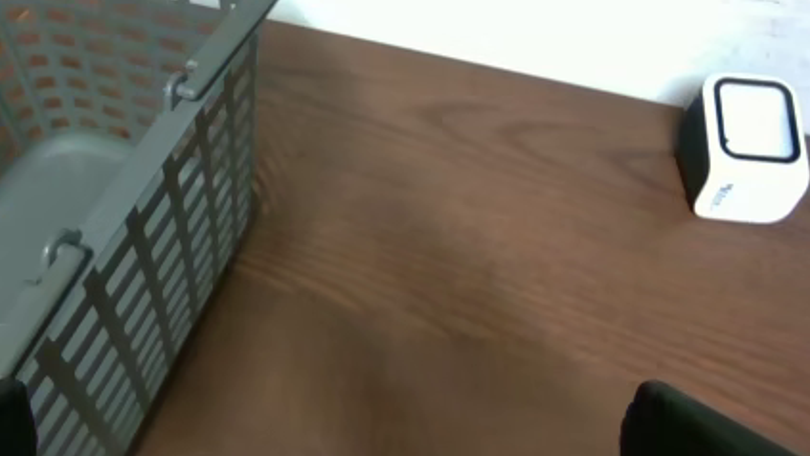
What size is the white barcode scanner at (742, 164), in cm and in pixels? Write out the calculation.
Real size: about 13.7 cm
Edges: (742, 75), (742, 221)
Size in the image = 221 - 75 = 146 px
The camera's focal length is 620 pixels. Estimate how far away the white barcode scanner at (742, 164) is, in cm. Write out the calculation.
Distance = focal length * real size / size in the image = 620 * 13.7 / 146 = 58.2 cm
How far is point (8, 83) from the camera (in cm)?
53.3
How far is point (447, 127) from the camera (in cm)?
66.2
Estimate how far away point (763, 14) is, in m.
0.585
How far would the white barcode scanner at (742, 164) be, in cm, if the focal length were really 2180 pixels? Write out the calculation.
Distance = focal length * real size / size in the image = 2180 * 13.7 / 146 = 204.6 cm
